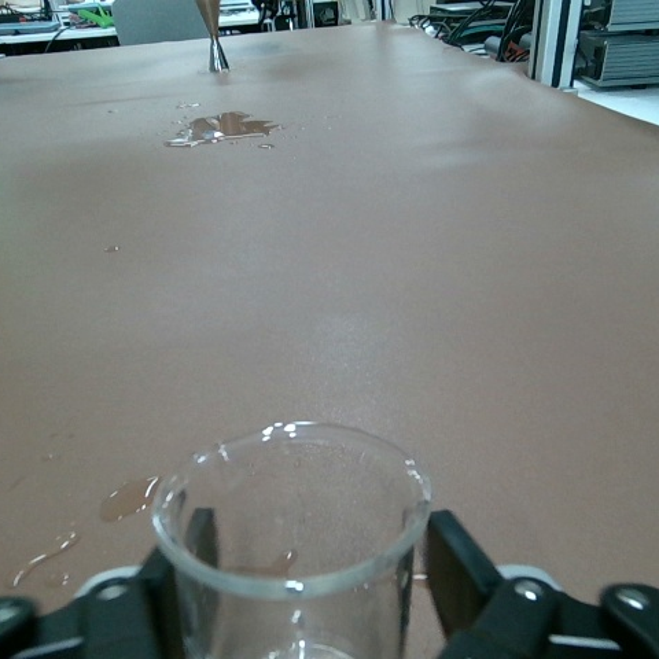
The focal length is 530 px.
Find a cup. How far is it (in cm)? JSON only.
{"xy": [288, 529], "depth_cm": 15.3}
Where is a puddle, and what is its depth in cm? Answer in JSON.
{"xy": [224, 129], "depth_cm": 60.2}
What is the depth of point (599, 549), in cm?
15.3
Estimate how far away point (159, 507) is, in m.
0.158
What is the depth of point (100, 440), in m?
0.203
